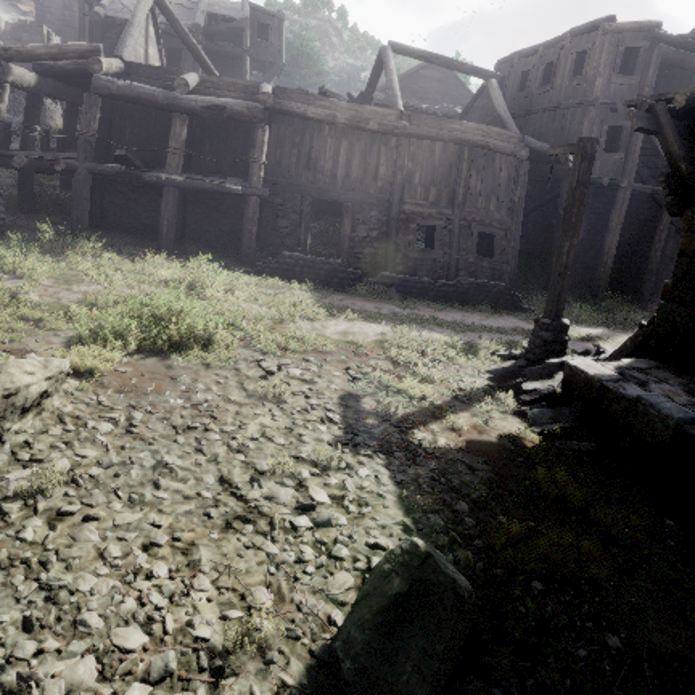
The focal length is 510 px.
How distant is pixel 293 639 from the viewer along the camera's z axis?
153 inches

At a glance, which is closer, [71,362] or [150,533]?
[150,533]

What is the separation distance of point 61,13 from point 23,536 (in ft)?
180

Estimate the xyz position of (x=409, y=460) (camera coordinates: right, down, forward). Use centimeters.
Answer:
(80, 140, 645)

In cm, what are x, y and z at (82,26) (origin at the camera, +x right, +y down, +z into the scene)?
(-1537, -1885, 3042)

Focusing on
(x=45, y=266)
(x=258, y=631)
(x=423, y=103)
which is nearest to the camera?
(x=258, y=631)

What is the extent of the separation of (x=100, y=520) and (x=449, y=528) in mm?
3296

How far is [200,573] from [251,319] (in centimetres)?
669

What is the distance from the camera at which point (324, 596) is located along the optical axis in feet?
14.1

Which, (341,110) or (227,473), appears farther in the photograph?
(341,110)

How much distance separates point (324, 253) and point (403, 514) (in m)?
15.7

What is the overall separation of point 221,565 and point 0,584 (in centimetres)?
152

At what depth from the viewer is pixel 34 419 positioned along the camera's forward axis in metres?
5.86

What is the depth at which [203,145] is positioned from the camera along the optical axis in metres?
16.9

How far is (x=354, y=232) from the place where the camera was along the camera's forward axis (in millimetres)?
18419

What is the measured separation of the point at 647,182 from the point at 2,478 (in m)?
25.7

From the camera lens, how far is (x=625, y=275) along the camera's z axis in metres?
23.8

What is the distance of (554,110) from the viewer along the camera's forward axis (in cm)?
2100

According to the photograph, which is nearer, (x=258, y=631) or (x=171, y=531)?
(x=258, y=631)

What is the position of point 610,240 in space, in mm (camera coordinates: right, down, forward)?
(10949, -4464, 20496)

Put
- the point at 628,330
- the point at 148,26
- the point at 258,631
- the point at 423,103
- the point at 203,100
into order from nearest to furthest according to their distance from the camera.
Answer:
the point at 258,631, the point at 203,100, the point at 628,330, the point at 148,26, the point at 423,103

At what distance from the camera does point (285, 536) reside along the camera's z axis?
4.84 meters

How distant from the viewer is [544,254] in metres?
25.0
